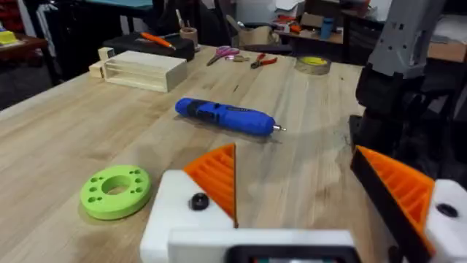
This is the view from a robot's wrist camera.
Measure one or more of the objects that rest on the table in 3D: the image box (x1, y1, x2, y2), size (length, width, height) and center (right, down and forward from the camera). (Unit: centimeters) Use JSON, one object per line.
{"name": "lime green ring", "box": [80, 165, 151, 220], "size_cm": [8.6, 8.2, 2.1], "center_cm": [-15.5, 8.3, 35.8]}

